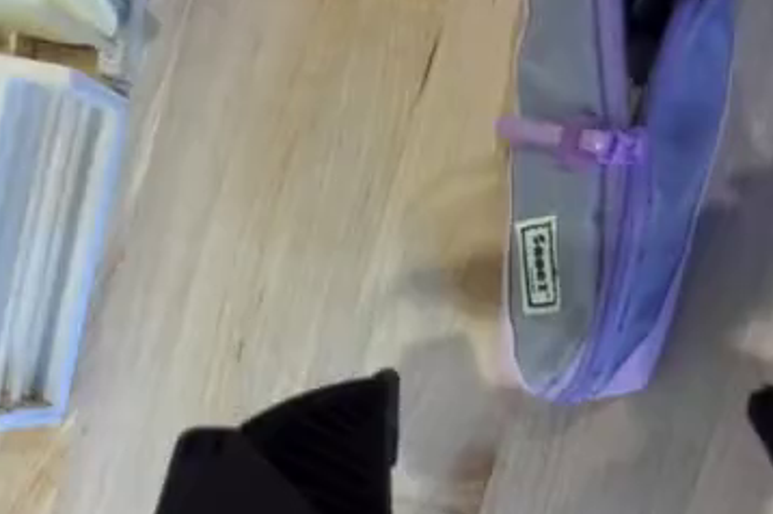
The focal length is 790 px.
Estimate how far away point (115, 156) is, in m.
0.433
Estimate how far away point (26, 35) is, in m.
0.431
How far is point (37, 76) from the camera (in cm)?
38.9
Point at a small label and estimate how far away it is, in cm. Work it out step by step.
Location: (538, 236)
Opposite edges: (536, 219), (541, 314)
Size in pixels = √((541 - 536)² + (314 - 219)²) = 95 px
Real size ≈ 3.9 cm
Distance from the camera = focal length · real size / size in pixels = 790 · 3.9 / 95 = 32.4 cm
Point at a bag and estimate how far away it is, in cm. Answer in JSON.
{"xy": [625, 63], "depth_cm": 28.3}
